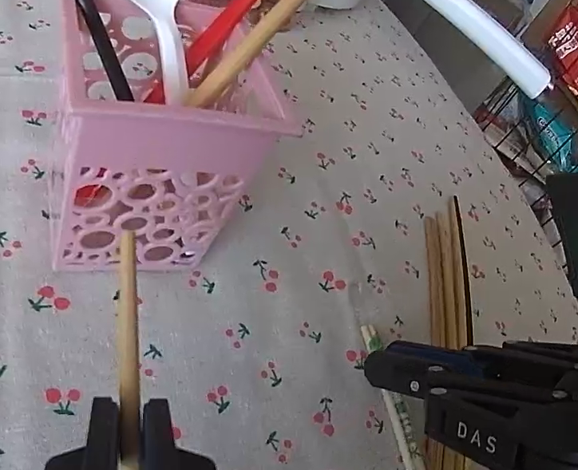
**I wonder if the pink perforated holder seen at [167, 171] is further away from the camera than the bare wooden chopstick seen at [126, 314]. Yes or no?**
yes

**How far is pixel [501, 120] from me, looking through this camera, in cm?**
roughly 67.6 centimeters

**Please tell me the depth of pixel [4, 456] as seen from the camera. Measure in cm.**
roughly 14.2 centimeters

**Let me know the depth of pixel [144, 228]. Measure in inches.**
roughly 7.5 inches

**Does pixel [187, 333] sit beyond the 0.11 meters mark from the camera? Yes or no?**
yes

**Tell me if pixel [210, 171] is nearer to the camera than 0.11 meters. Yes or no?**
no

